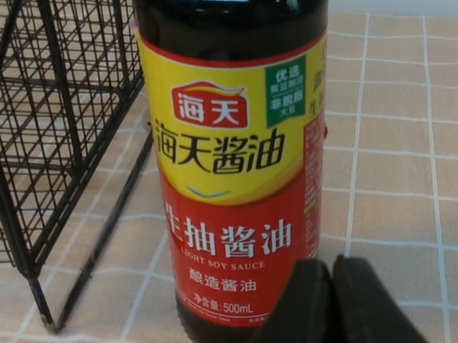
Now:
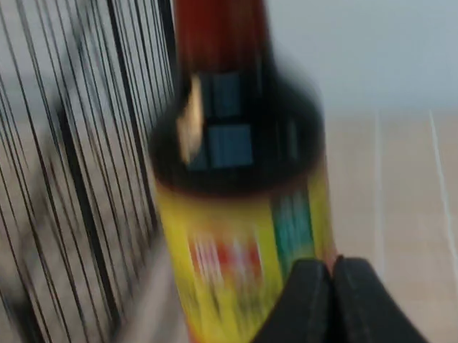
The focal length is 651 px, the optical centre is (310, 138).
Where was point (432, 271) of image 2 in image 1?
[408, 161]
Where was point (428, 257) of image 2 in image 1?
[406, 148]
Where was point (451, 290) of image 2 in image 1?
[425, 180]
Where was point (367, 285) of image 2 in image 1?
on the gripper
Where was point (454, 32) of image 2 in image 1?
out of view
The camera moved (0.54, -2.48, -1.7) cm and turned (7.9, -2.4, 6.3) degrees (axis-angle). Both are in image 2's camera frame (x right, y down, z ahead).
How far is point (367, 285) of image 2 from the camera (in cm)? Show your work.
In image 1: it moves with the camera, so can't triangulate
Estimated depth ≈ 10.2 cm
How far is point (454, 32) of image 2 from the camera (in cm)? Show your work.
In image 1: out of view, so can't triangulate
Estimated depth ≈ 58.5 cm
